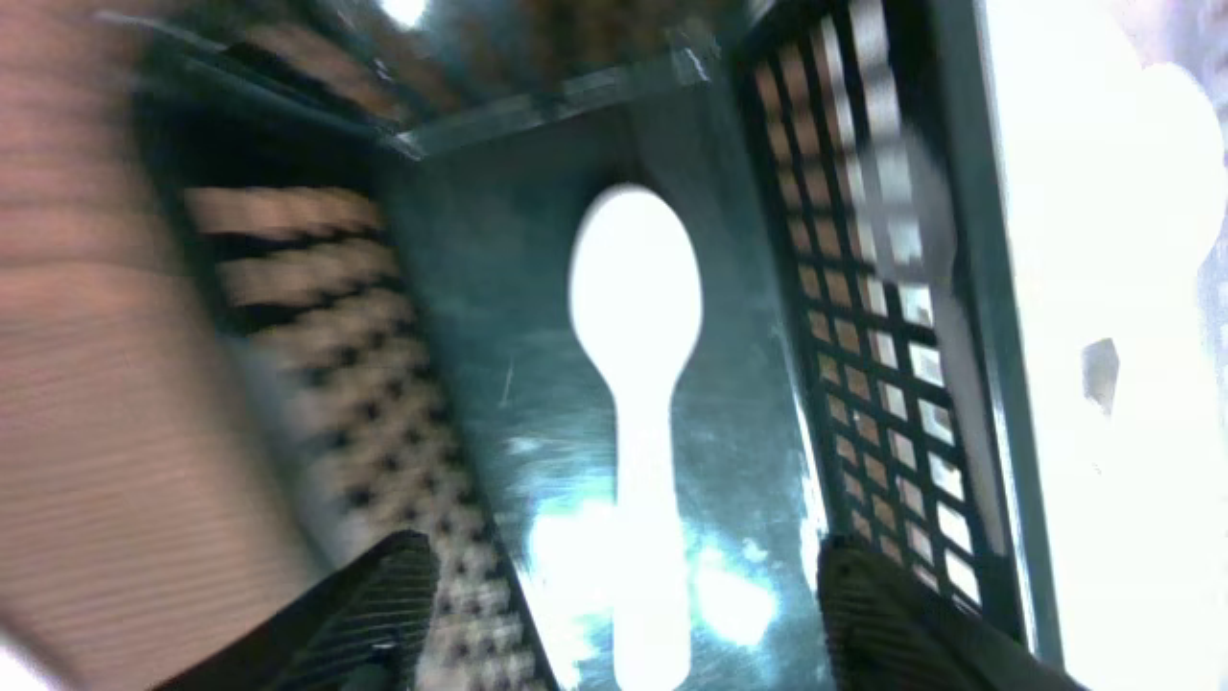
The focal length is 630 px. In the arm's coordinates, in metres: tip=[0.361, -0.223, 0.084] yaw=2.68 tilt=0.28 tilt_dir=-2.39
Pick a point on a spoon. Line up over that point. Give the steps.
Spoon: pixel (637, 304)
Where the gripper would land: (585, 404)
Error right in the picture ~ 0.015 m
Error up in the picture ~ 0.030 m
Picture right, in the arm's axes = (cos(yaw), sin(yaw)) = (cos(2.68), sin(2.68)) = (-0.895, 0.445)
Picture up, in the arm's axes = (-sin(yaw), cos(yaw)) = (-0.445, -0.895)
Move = error right * picture right + error up * picture up = 0.015 * (-0.895, 0.445) + 0.030 * (-0.445, -0.895) = (-0.027, -0.020) m
Target = tip + move = (0.361, -0.223) + (-0.027, -0.020) = (0.334, -0.243) m
Distance to move = sqrt((-0.027)**2 + (-0.020)**2) = 0.034 m
Already lined up (within 0.02 m)? 0.034 >= 0.02, so no
